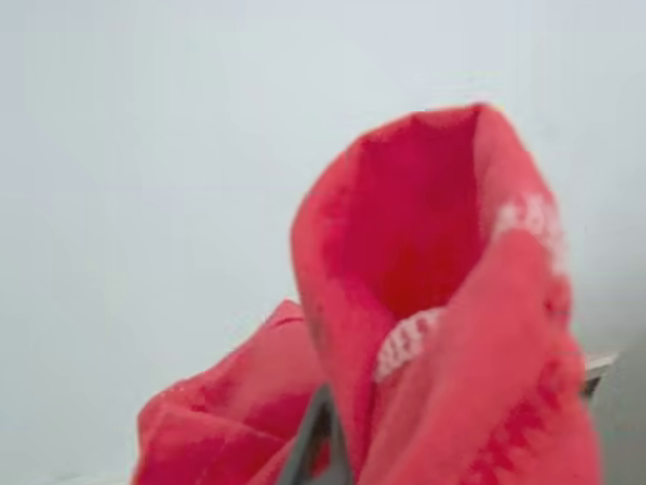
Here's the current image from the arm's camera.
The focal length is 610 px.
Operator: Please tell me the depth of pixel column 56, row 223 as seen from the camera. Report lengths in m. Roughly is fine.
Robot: 0.55 m
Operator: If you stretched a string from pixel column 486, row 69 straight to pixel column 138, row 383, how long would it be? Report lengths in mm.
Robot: 476 mm
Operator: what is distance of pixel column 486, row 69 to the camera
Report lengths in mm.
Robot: 629 mm
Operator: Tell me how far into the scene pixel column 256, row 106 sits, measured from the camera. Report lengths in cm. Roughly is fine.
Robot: 57 cm
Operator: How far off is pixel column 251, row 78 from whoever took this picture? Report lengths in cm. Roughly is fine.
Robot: 55 cm
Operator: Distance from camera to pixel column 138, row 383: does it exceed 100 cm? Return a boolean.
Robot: False
